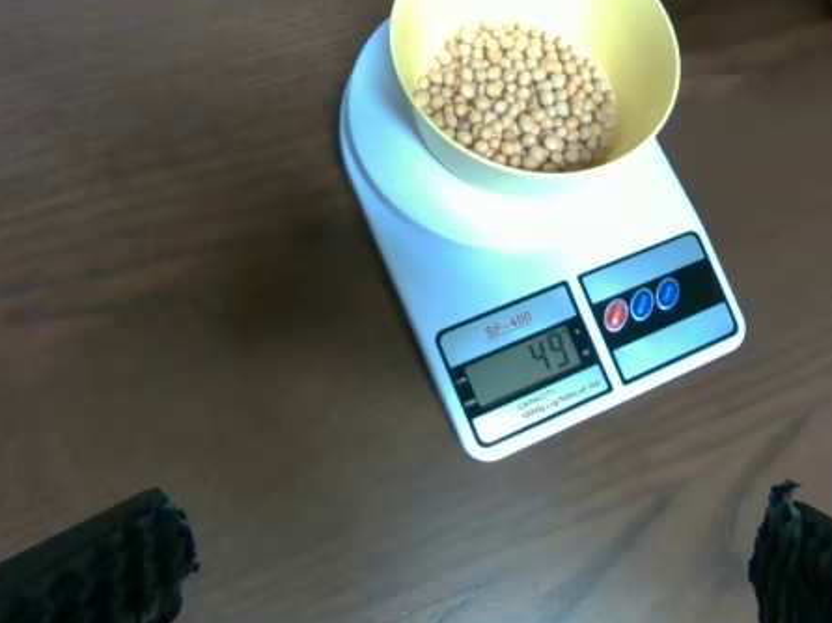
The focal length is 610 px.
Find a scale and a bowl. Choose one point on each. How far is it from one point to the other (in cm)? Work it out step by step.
Scale: pixel (566, 291), depth ~ 28.0 cm
Bowl: pixel (610, 19), depth ~ 27.3 cm
Offset in the image plane ~ 12.5 cm
Depth offset = 28.0 - 27.3 = 0.7 cm
Total distance = sqrt(offset in the image plane**2 + depth offset**2) = sqrt(12.5**2 + 0.7**2) = 12.5 cm
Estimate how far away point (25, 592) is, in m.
0.065
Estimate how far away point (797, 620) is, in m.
0.088
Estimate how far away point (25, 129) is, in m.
0.290
